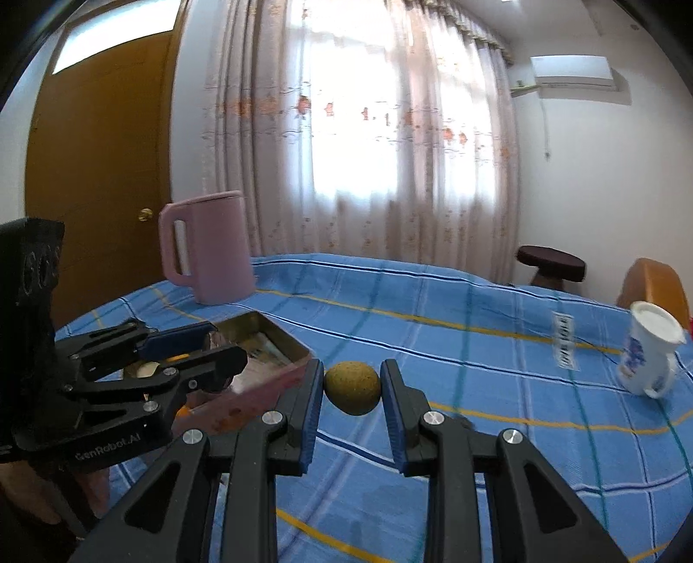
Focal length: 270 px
which is nearer, the yellow-green round fruit near (352,388) or the tray near (277,342)
the yellow-green round fruit

Depth estimate for the spot at (286,424), please. Roughly is fine. Spell it out.
three inches

Can you estimate how far the yellow-green round fruit near (352,388) is from the spot at (325,218)? Roughly is fine. Spell it out.
forty-seven inches

Range to the spot at (186,100)? Roughly is fine. Spell it out.
twenty-eight inches

